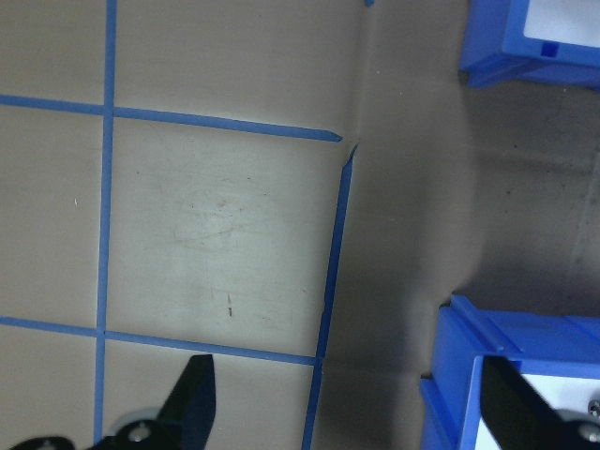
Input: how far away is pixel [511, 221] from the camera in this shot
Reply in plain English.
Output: Depth: 43.5cm.
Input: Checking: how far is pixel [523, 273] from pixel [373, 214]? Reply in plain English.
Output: They're about 16.6cm apart.
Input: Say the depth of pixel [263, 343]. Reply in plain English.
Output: Its depth is about 47.1cm.
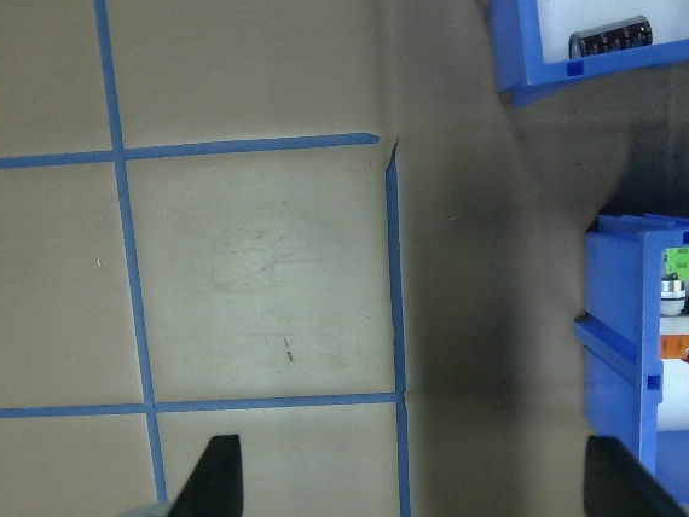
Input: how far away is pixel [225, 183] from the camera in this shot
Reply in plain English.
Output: Depth: 50.5cm.
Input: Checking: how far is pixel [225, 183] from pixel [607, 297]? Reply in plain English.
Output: They're about 34.1cm apart.
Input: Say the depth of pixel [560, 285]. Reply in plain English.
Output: Its depth is about 49.9cm.
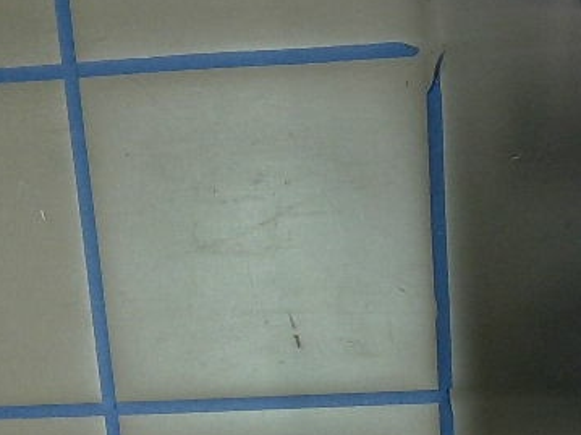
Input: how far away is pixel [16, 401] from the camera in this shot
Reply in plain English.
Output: Depth: 57.3cm.
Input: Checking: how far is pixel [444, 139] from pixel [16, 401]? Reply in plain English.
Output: They're about 36.2cm apart.
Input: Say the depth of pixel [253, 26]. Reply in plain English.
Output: Its depth is about 50.0cm.
